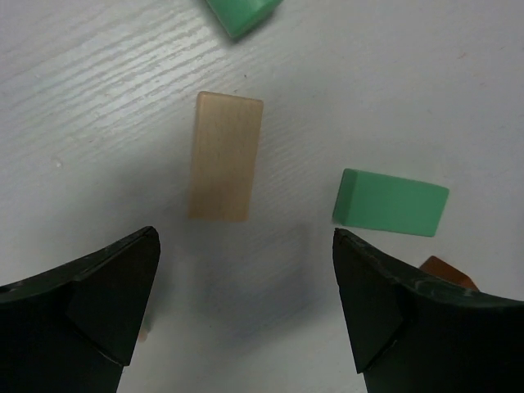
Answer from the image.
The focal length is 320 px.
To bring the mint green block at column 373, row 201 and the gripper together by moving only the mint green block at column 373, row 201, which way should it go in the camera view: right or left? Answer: left
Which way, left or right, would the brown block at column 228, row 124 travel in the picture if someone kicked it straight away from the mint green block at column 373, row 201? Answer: left
